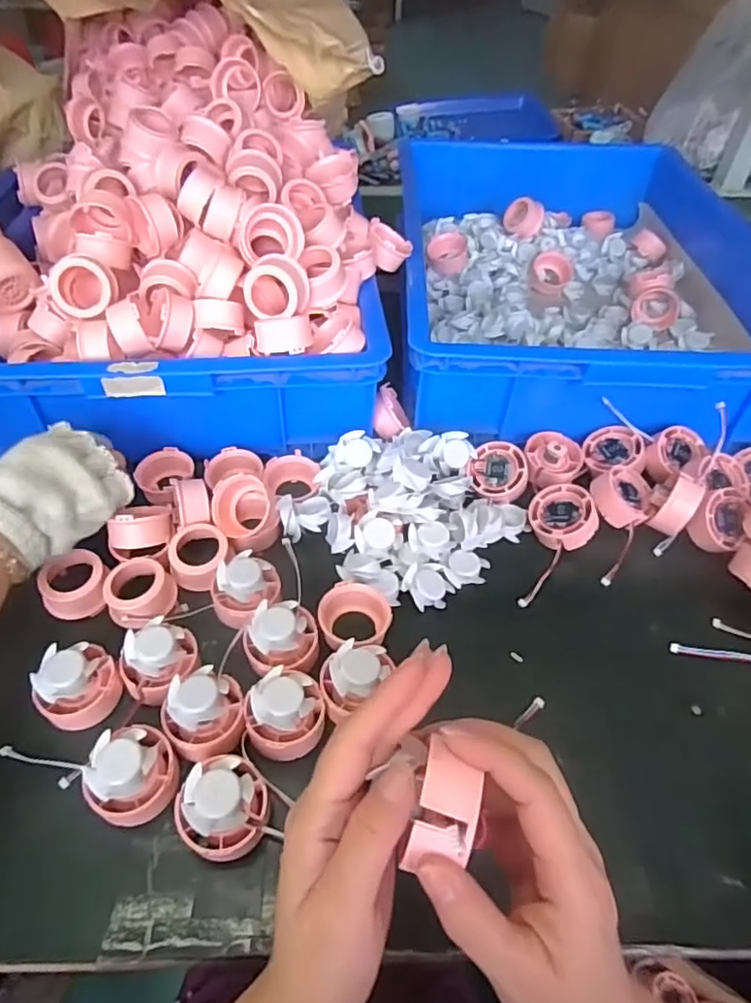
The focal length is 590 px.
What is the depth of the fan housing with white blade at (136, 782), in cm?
37.2
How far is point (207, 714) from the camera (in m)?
0.383
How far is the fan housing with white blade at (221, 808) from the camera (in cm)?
36.1
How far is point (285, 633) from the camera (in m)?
0.422
